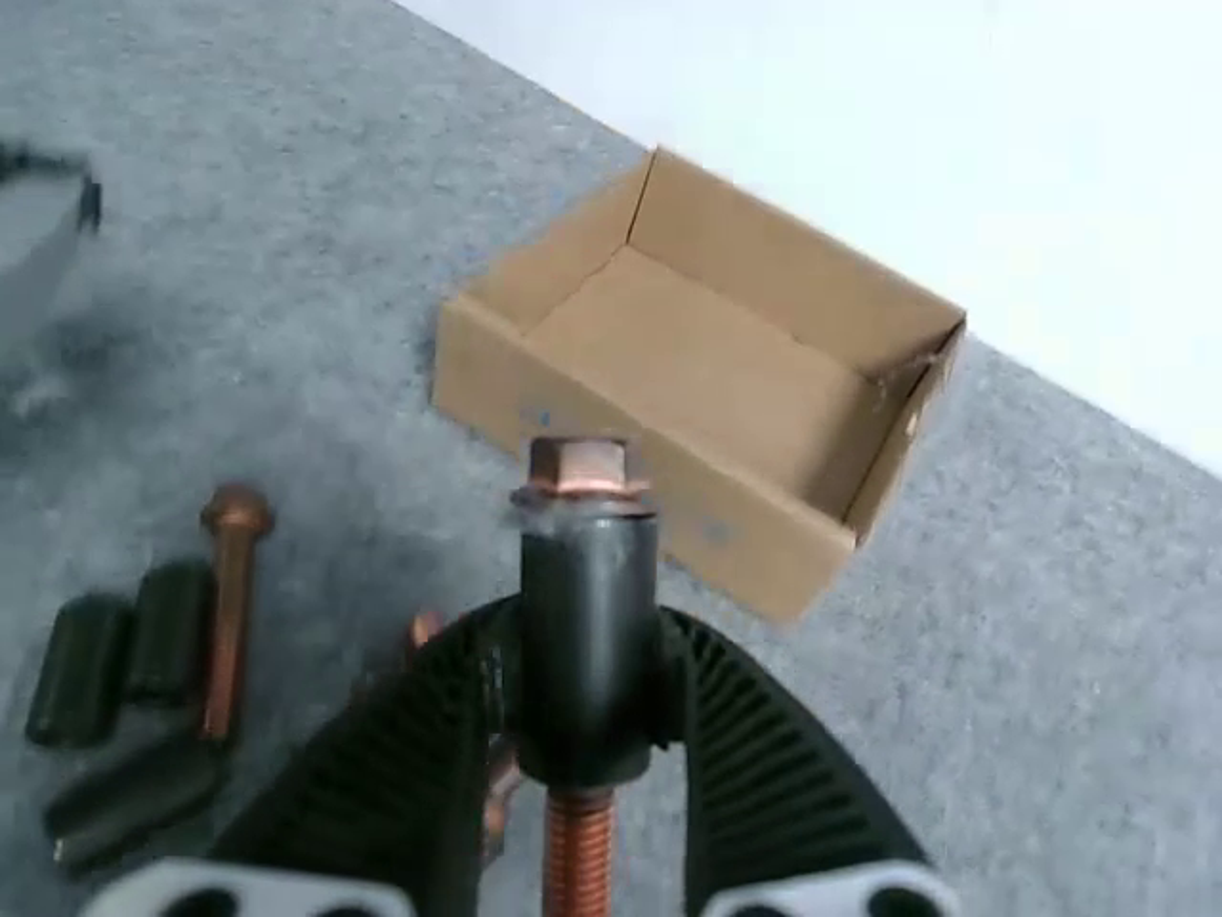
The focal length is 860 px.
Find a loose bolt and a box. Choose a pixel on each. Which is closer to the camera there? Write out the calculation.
Loose bolt: at (230, 593), depth ≈ 24.1 cm
Box: at (707, 383), depth ≈ 36.7 cm
Compare the depths: 24.1 < 36.7
Closer: loose bolt
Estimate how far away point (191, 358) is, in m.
0.30
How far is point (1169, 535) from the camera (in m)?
0.38
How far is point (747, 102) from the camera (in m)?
0.44
